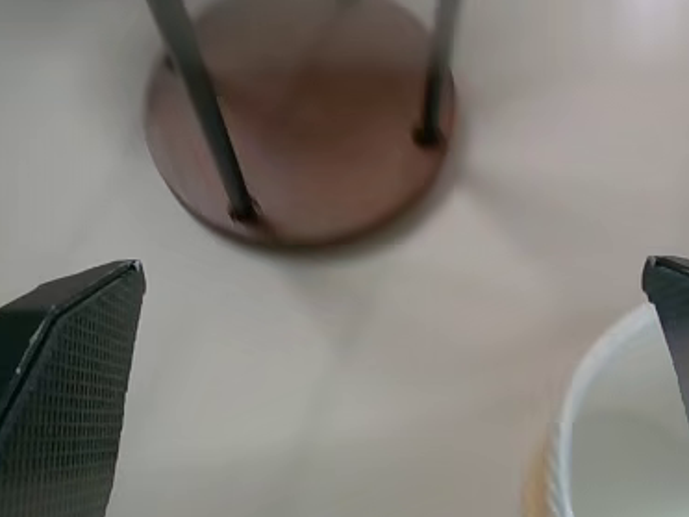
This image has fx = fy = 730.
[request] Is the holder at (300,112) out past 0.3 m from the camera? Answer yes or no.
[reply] No.
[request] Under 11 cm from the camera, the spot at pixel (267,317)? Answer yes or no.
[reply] No.
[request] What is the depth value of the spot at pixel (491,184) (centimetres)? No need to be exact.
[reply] 24 cm.
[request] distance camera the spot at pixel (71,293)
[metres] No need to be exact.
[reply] 0.08 m.
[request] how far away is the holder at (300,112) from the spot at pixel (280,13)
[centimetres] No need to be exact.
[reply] 4 cm.
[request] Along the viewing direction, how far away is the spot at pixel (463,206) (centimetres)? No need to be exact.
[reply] 23 cm.
